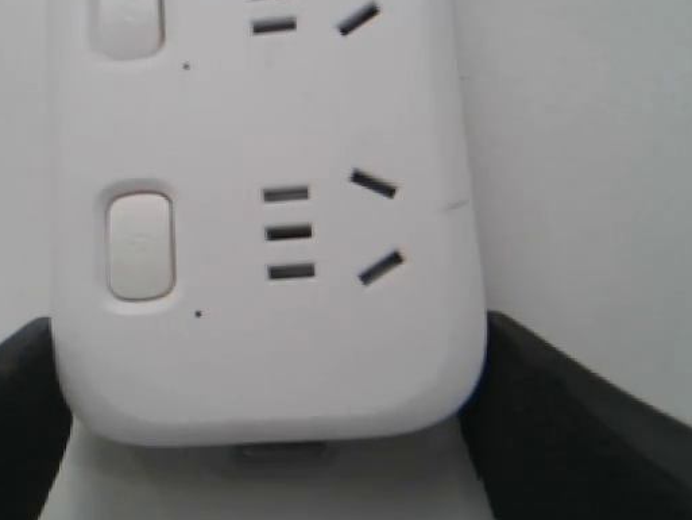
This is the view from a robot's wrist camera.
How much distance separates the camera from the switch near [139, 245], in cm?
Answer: I'd estimate 11cm.
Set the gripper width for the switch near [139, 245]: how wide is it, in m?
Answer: 0.01m, roughly.
